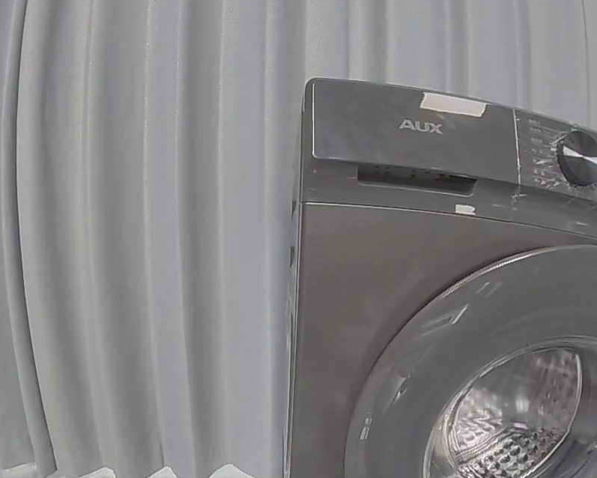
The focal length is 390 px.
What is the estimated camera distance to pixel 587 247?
36.4 centimetres

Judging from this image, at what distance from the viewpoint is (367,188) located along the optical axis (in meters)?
0.390

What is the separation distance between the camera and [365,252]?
39.2 centimetres

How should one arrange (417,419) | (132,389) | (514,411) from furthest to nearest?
(132,389) → (514,411) → (417,419)

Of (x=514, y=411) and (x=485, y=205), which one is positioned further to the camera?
(x=514, y=411)

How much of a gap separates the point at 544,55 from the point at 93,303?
1.350m

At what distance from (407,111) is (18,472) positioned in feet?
4.316

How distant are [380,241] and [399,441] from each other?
21.3 centimetres

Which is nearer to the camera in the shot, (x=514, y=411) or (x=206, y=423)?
(x=514, y=411)

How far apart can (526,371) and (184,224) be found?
28.95 inches

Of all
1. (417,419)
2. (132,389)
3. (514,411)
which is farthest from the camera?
(132,389)

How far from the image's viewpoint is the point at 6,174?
0.806 metres

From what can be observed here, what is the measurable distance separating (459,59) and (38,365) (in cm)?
129.5

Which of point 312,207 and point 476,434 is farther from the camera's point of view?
point 476,434

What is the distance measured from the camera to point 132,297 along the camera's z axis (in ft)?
2.967

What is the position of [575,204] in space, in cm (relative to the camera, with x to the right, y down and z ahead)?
(30.3, -5.5, 39.4)

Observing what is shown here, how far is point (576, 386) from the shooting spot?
43.8 centimetres

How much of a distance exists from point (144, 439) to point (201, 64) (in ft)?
3.138

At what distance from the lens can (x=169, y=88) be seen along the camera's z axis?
0.873m

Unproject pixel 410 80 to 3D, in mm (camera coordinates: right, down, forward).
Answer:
(268, -392, 951)

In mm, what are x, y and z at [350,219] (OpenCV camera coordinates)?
(50, -20, 390)

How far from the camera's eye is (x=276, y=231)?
90.2 centimetres

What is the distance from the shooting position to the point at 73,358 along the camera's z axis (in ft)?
2.895
